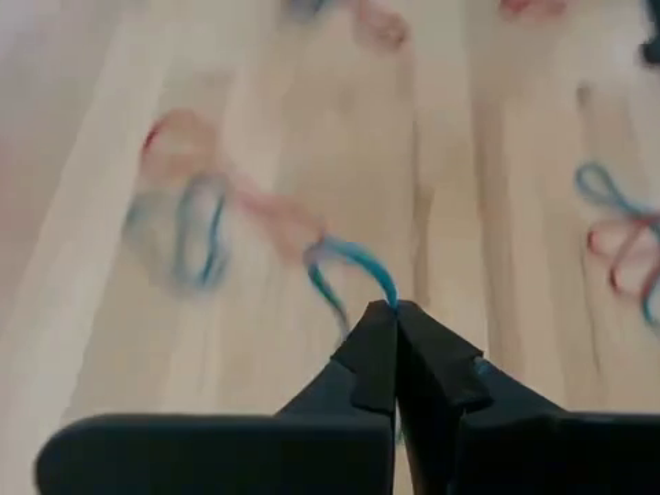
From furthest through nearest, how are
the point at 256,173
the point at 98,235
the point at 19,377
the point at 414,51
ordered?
1. the point at 414,51
2. the point at 256,173
3. the point at 98,235
4. the point at 19,377

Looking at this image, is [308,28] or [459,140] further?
[308,28]

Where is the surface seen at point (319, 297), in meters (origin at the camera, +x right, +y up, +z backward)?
(-0.006, -0.031, -0.274)

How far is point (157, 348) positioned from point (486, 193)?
23.8 cm

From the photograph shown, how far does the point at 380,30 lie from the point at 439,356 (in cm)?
36.2

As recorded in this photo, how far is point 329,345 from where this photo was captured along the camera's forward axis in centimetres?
26.2

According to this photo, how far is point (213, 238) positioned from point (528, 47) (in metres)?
0.32

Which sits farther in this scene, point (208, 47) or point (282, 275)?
point (208, 47)

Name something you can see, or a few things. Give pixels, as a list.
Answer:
- blue rubber band [349,267]

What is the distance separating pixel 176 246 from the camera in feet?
0.92

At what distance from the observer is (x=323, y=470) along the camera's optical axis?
0.113ft

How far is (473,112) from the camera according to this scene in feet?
1.14

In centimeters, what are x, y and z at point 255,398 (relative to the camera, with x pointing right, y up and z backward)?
(-4.1, -8.3, -24.7)

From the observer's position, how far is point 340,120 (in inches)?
13.07

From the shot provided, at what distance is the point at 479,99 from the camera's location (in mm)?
352

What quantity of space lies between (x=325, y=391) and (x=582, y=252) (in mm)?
297

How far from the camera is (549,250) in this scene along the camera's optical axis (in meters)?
0.30

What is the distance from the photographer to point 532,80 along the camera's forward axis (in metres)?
0.37
